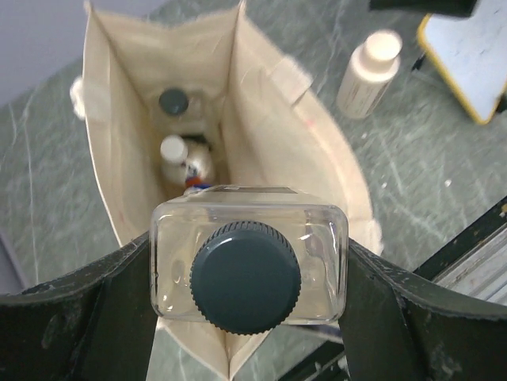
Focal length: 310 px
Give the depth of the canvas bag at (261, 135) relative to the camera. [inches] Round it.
15 in
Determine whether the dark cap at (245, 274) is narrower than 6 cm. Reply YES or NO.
YES
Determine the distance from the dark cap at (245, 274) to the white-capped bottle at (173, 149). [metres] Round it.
0.32 m
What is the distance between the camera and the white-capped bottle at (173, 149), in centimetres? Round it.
39 cm
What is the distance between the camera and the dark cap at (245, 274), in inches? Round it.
3 in
